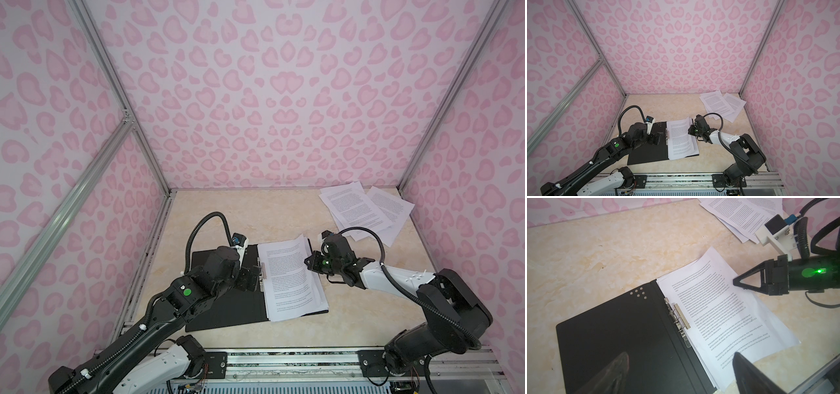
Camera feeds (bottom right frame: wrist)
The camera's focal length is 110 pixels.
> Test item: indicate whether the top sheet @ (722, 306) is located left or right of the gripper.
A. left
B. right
B
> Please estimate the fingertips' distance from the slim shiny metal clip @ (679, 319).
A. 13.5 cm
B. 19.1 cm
B
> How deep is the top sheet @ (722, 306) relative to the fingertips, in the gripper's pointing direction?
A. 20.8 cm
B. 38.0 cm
A
